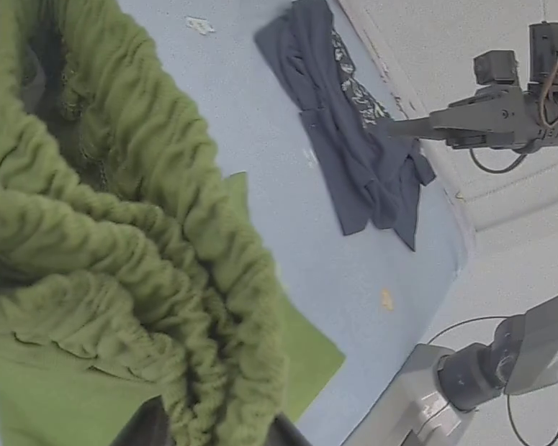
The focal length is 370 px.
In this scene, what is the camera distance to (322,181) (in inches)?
21.42

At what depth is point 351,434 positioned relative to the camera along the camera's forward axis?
0.426 metres

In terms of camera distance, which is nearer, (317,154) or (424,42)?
(317,154)

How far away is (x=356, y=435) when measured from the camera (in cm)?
42.4

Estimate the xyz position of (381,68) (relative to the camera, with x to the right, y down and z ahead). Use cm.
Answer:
(26.1, -37.3, 87.6)

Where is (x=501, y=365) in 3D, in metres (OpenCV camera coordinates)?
(0.290, 0.181, 0.442)

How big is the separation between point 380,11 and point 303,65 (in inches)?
16.47

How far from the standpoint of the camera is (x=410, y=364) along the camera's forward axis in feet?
1.780

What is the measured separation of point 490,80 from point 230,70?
1.060ft

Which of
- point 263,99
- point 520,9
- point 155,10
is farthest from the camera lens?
point 520,9

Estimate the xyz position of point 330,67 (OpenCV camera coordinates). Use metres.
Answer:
(0.099, -0.278, 0.647)

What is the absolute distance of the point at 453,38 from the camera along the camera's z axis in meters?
0.764

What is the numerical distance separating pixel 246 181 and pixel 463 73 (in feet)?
2.088

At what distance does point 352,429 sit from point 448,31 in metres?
0.806

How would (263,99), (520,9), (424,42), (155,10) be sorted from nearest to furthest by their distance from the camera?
(155,10)
(263,99)
(520,9)
(424,42)

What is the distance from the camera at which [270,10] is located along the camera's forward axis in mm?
623

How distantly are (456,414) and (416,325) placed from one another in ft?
0.510

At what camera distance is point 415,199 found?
0.714 metres

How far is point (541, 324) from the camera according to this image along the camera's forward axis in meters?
0.413

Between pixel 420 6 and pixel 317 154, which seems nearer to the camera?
pixel 317 154

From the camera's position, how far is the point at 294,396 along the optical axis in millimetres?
360

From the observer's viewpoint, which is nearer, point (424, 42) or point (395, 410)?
point (395, 410)

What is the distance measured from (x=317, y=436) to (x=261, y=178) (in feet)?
1.006
